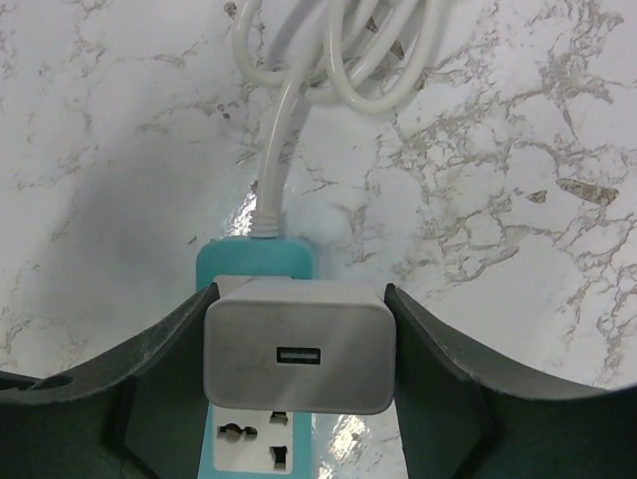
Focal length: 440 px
depth reading for the point at [168, 106] (centimetres) = 20.9
the white USB plug at pixel [298, 354] depth (centimetres) = 12.2
straight-line distance the point at [504, 218] to the white USB plug at pixel [298, 354] (centimetres) = 12.6
